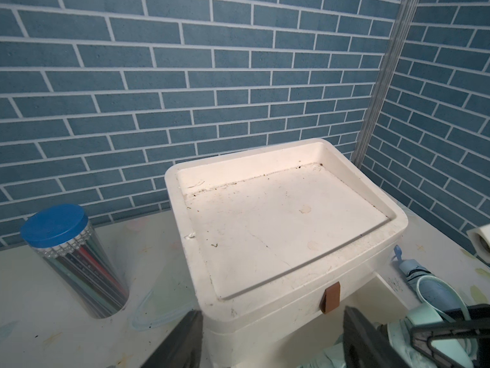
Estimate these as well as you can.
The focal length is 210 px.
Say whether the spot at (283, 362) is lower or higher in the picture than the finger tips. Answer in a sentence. The spot at (283, 362) is lower in the picture.
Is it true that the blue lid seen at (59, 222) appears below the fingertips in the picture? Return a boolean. False.
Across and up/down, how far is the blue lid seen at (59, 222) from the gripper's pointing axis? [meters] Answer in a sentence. Go 0.291 metres to the left and 0.083 metres down.
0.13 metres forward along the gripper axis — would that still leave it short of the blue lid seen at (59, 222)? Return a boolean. True
